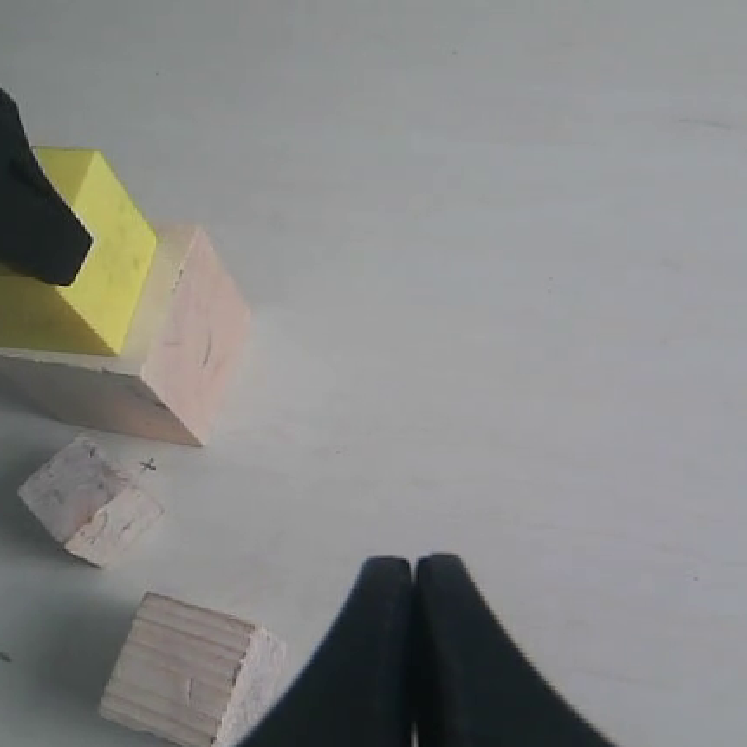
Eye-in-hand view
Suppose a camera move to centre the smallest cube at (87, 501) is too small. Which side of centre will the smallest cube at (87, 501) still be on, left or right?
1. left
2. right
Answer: 1.
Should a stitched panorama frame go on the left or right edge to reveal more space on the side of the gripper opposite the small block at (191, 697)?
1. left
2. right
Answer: 2.
